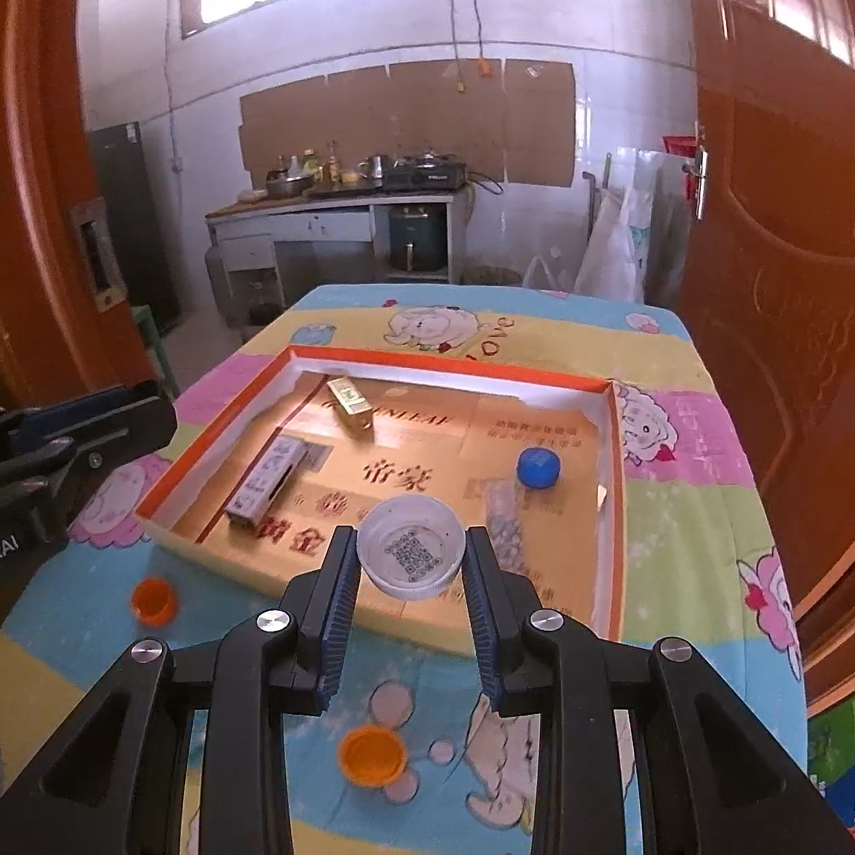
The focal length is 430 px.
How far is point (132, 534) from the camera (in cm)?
26.3
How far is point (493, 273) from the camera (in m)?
2.022
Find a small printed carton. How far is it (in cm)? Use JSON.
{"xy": [267, 484], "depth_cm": 28.1}
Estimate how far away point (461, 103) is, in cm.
159.9
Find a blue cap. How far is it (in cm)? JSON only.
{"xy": [538, 468], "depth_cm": 27.5}
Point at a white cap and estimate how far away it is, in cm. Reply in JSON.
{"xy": [409, 555], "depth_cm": 11.9}
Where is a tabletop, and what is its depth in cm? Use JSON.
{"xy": [699, 550], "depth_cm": 22.7}
